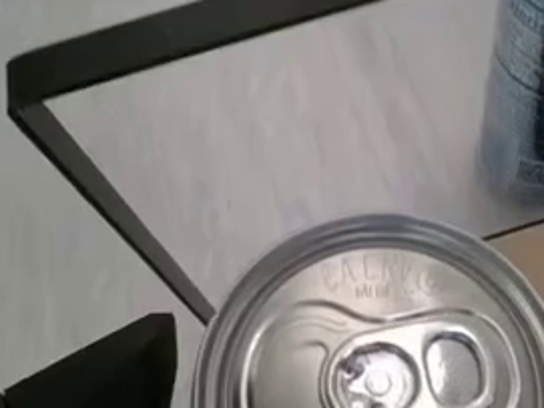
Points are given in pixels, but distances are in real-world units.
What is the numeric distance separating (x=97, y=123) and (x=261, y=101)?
3.48 inches

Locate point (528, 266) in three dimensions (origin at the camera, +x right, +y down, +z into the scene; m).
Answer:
(0.082, 0.020, 0.200)

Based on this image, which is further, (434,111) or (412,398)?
(434,111)

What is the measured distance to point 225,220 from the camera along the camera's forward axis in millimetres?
306

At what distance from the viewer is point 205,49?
111 millimetres

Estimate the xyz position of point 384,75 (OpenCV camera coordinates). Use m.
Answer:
(0.058, -0.065, 0.330)

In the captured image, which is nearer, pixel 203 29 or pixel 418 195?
pixel 203 29

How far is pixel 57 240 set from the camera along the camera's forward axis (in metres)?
0.321

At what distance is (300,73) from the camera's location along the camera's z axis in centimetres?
34.2

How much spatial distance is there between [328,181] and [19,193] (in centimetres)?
15.8

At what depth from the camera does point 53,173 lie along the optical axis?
0.341 metres

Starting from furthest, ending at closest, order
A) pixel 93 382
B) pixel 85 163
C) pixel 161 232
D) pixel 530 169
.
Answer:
pixel 161 232, pixel 530 169, pixel 85 163, pixel 93 382

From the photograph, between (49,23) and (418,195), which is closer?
(418,195)

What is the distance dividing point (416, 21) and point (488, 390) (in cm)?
28.4

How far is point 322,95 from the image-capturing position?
1.089 feet

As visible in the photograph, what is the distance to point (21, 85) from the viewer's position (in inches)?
4.65

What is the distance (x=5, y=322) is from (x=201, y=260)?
9.5 cm

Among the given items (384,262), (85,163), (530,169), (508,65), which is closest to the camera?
(384,262)

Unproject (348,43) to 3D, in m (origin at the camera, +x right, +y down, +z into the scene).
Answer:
(0.041, -0.085, 0.346)

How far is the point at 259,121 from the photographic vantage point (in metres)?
0.332

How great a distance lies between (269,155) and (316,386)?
230 mm

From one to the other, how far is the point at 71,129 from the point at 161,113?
49 millimetres

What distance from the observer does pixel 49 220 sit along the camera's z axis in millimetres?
328
